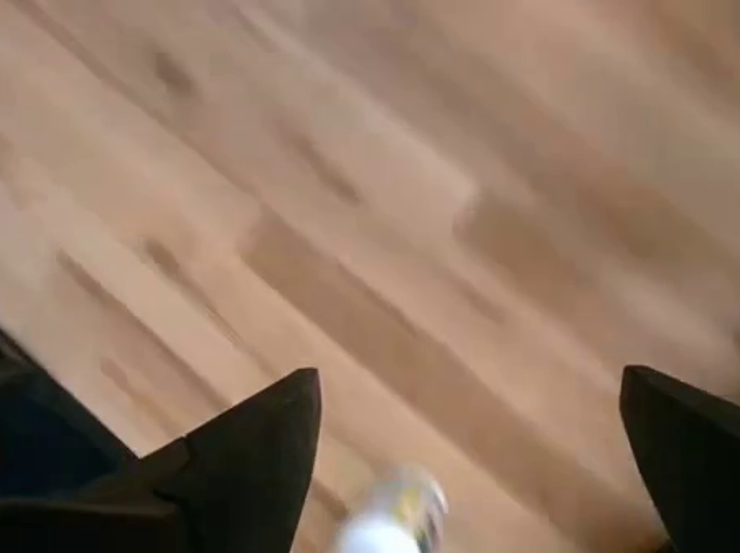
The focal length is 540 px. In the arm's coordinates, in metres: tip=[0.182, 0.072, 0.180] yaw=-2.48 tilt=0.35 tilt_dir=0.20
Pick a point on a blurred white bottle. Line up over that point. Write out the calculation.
Blurred white bottle: at (384, 552)
Going straight down, the gripper lands at: (557, 265)
Error right in the image ≈ -0.069 m
Error up in the image ≈ -0.134 m
Image right, in the arm's axes = (cos(yaw), sin(yaw)) = (cos(-2.48), sin(-2.48)) = (-0.789, -0.614)
Image up, in the arm's axes = (-sin(yaw), cos(yaw)) = (0.614, -0.789)
Move = error right × image right + error up × image up = -0.069 × (-0.789, -0.614) + (-0.134) × (0.614, -0.789) = (-0.028, 0.148) m
Goal = tip + move = (0.182, 0.072) + (-0.028, 0.148) = (0.154, 0.220) m
Length of the move = √((-0.028)² + 0.148²) = 0.151 m
Lined up before the move (within 0.02 m)? 0.151 ≥ 0.02, so no
